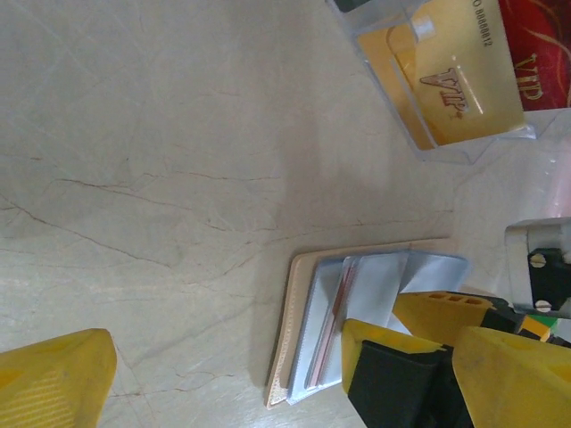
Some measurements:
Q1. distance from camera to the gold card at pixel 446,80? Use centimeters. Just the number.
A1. 16.6

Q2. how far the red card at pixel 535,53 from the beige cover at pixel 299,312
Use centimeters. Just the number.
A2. 17.4

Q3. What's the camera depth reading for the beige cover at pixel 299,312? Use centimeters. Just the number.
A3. 20.2

